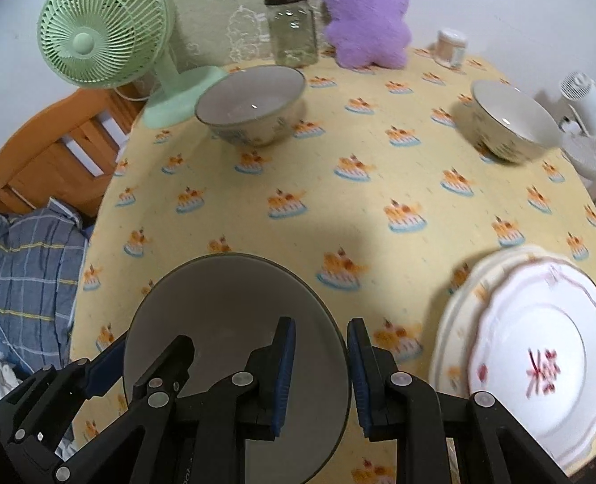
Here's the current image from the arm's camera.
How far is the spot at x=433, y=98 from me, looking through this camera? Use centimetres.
33.1 centimetres.
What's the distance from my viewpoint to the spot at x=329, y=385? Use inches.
4.1 inches.
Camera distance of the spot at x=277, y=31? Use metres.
0.342 metres.
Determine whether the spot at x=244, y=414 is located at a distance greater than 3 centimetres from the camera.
Yes.
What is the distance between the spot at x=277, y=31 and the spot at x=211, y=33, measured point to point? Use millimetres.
161 millimetres.
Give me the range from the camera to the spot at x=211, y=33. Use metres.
0.398 metres.
